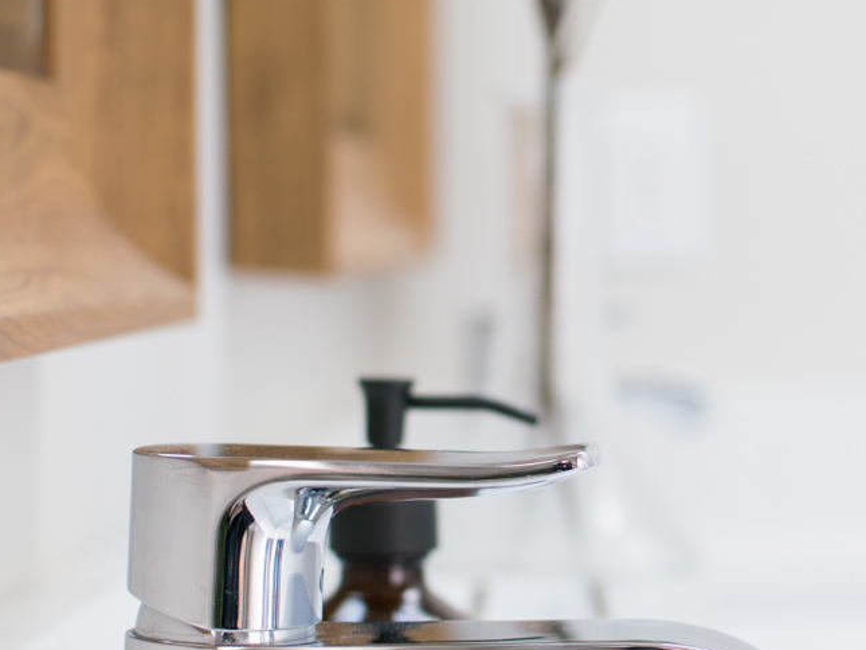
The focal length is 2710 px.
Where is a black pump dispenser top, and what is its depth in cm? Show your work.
Location: (399, 515)
Edge pixels: (367, 560), (433, 394)
Size in pixels = √((433 - 367)² + (560 - 394)²) = 179 px
Actual size ≈ 5.0 cm
Depth = focal length × actual size / size in pixels = 2710 × 5.0 / 179 = 75.7 cm
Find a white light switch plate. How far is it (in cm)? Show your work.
Location: (654, 180)
Edge pixels: (654, 89), (654, 266)
Size in pixels = 266 - 89 = 177 px
Actual size ≈ 12.0 cm
Depth = focal length × actual size / size in pixels = 2710 × 12.0 / 177 = 183.7 cm
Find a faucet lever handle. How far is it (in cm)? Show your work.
Location: (282, 520)
Edge pixels: (133, 560), (591, 447)
Size in pixels = √((591 - 133)² + (560 - 447)²) = 472 px
Actual size ≈ 11.0 cm
Depth = focal length × actual size / size in pixels = 2710 × 11.0 / 472 = 63.2 cm
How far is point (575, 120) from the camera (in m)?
1.090
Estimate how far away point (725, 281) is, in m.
1.842
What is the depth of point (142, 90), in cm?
95.7
